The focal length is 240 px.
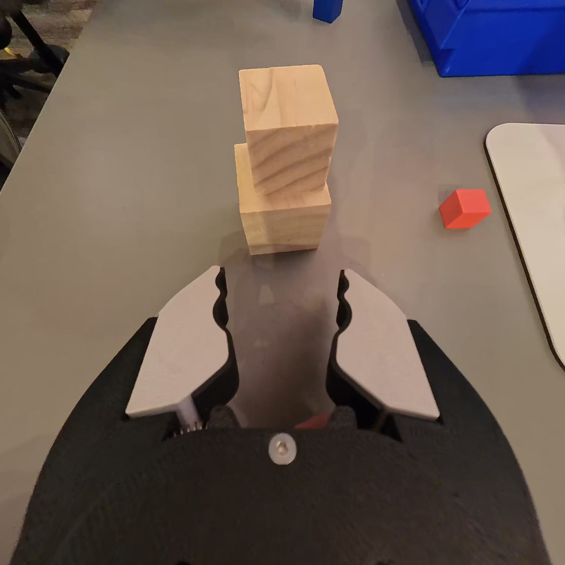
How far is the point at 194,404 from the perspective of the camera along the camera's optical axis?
0.064m

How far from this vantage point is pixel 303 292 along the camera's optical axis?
0.542 feet

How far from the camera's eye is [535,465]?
130mm

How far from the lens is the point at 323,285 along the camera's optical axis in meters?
0.167

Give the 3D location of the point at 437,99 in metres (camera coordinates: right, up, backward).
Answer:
(0.152, 0.179, -0.233)

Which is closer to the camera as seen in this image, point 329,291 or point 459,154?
point 329,291

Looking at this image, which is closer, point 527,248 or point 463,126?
point 527,248

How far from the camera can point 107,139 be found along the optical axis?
213mm

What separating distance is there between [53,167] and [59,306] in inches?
5.07

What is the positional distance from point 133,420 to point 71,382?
0.420 ft

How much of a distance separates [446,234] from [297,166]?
0.137 meters

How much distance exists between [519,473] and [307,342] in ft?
0.356

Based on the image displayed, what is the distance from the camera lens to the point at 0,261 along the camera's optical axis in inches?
6.76

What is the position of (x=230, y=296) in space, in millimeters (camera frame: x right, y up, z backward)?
(-36, -10, -164)

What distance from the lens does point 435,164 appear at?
205mm

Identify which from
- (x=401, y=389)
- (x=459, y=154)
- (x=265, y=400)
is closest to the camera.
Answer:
(x=401, y=389)

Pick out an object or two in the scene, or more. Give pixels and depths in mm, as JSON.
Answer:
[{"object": "rounded white board", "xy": [538, 214], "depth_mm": 183}, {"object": "small red cube", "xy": [464, 209], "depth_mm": 164}, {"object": "smaller pale wooden cube", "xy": [287, 122], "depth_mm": 97}, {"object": "larger pale wooden cube", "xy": [284, 226], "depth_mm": 144}]

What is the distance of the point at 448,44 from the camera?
21.4cm
